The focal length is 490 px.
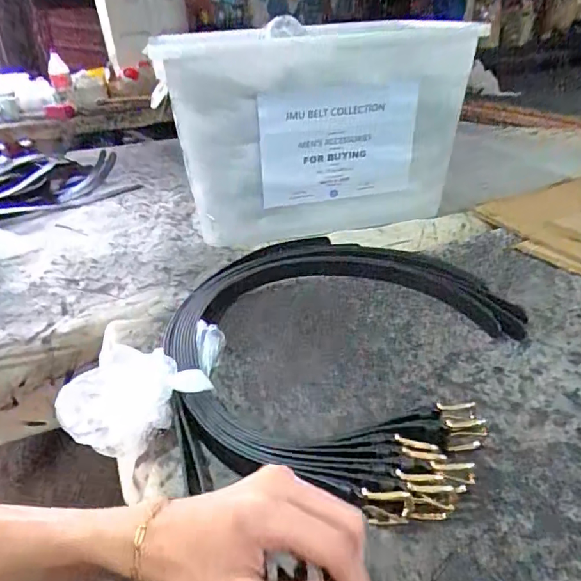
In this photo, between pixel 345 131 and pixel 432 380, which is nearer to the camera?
pixel 432 380

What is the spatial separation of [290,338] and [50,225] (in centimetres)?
71.5

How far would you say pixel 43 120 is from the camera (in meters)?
2.418

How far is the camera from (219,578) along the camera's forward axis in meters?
0.230

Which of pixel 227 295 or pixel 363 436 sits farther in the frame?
pixel 227 295

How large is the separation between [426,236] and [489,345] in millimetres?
380

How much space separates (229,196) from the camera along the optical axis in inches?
36.77

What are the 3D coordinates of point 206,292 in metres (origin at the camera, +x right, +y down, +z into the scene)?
(-0.131, 0.004, 0.762)

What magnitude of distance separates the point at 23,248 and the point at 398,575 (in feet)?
2.917

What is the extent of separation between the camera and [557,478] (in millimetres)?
462

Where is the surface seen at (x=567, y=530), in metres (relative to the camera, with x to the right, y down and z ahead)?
(0.237, 0.205, 0.416)

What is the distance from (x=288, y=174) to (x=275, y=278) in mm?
223

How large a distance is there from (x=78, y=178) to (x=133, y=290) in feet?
2.205

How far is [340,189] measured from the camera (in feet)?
3.113

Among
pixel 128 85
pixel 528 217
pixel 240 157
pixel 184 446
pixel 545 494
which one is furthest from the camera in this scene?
pixel 128 85

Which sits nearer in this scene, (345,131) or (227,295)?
(227,295)

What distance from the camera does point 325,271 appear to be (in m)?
0.825

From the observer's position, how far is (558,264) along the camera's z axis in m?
0.840

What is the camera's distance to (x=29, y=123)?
2.439 m

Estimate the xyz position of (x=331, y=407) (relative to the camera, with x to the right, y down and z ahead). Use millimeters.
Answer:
(46, 131, 547)

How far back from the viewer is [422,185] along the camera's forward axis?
99.3 cm

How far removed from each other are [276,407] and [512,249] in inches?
23.12

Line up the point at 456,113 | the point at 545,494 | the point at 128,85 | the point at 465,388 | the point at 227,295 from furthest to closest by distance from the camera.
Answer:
the point at 128,85
the point at 456,113
the point at 227,295
the point at 465,388
the point at 545,494
